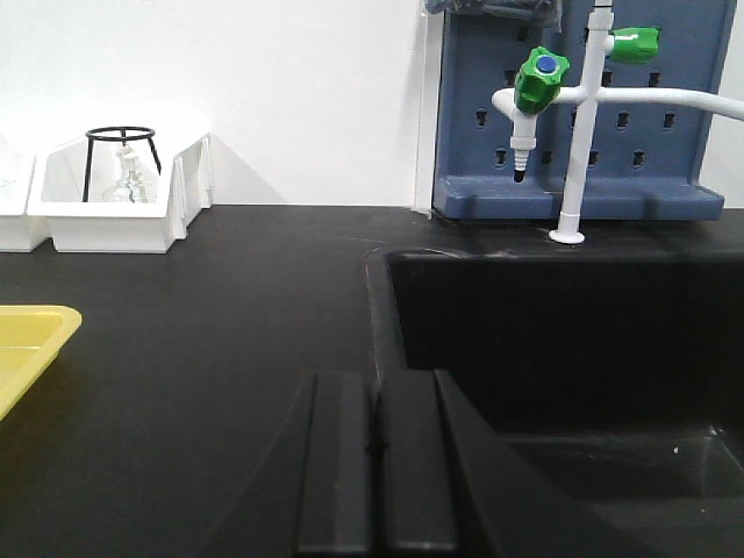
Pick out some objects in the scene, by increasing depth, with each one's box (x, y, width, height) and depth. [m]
1. yellow tray: [0, 306, 81, 114], 0.497 m
2. white lab faucet: [492, 0, 252, 244], 0.615 m
3. white plastic bin: [0, 137, 49, 115], 0.691 m
4. black sink: [369, 250, 375, 308], 0.755 m
5. clear glass bottle: [103, 144, 47, 59], 0.768 m
6. white plastic bin: [28, 130, 185, 123], 0.776 m
7. blue drying rack: [432, 0, 304, 220], 0.843 m

